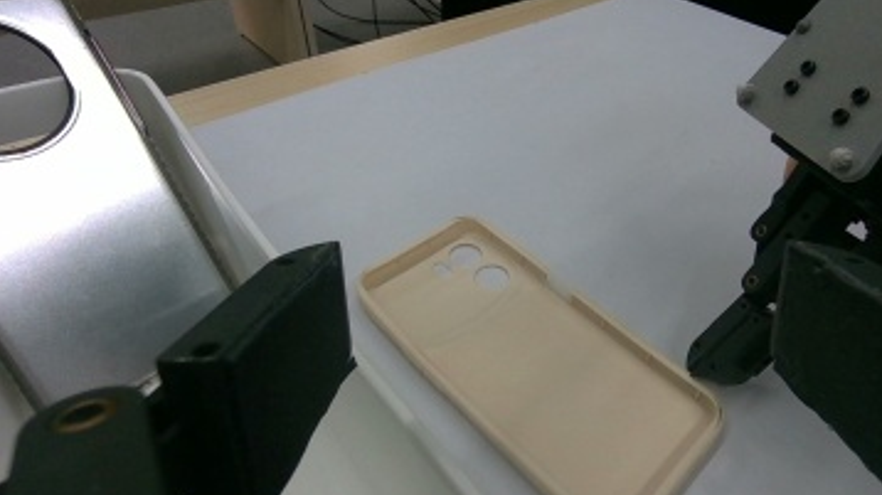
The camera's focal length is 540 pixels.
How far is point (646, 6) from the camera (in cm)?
61.9
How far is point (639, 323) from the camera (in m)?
0.263
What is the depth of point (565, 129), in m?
0.400
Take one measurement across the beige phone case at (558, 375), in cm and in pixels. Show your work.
Real size ≈ 17.0 cm
Opposite edges: (422, 242), (679, 494)
Size in pixels = sqrt((679 - 422)^2 + (494 - 242)^2) = 360 px
